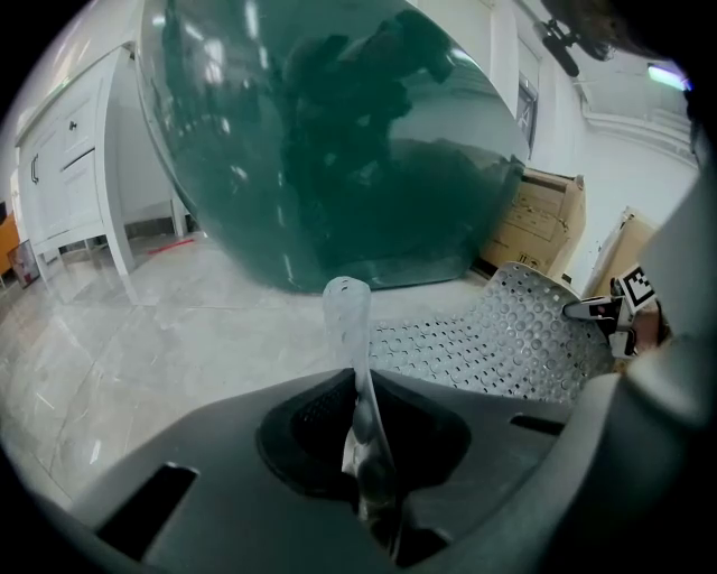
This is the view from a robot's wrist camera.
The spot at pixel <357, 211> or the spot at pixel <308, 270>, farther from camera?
the spot at pixel <308, 270>
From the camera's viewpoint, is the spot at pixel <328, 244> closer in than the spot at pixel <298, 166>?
no
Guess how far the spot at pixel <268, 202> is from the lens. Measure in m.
about 0.221 metres
